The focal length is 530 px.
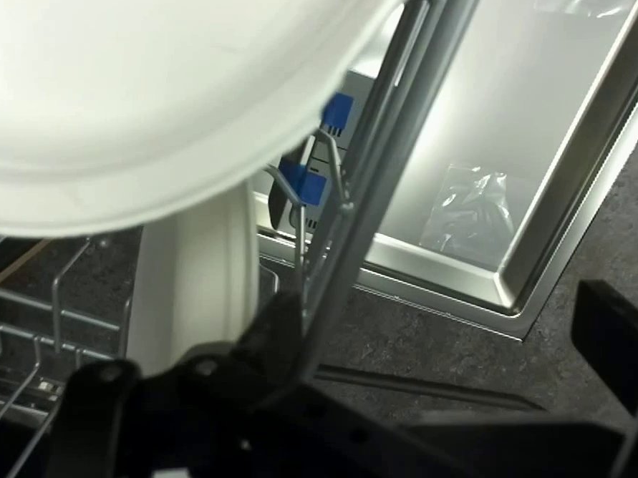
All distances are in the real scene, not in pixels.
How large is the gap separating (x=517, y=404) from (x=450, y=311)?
44.6cm

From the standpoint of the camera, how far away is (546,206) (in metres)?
0.648

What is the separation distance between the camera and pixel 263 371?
0.111 metres

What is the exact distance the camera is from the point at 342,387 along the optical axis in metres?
1.001

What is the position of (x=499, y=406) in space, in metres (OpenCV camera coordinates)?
(0.348, 0.322, 1.011)

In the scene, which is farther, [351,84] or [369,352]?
[369,352]

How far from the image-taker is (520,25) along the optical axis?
1.919 ft

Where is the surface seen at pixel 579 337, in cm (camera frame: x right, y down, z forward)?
(7.8, 2.9, 15.7)

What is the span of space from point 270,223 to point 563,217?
1.180 feet

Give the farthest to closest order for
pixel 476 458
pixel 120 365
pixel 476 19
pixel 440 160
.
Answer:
pixel 440 160 → pixel 476 19 → pixel 120 365 → pixel 476 458

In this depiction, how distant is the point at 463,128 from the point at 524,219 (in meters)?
0.145

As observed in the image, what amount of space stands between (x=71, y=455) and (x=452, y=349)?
950mm

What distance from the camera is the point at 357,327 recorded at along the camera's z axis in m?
0.956

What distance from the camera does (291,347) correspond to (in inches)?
5.12

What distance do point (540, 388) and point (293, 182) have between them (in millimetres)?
691

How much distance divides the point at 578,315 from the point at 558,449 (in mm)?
79

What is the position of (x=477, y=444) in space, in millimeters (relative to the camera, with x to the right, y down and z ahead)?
(27, 35, 91)

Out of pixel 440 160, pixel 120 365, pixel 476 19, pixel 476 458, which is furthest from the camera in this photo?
pixel 440 160

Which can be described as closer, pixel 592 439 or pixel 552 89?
pixel 592 439

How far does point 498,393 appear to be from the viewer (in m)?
1.012

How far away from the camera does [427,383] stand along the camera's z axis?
0.996 meters

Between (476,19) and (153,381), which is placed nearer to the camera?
(153,381)

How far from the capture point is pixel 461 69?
1.976 ft
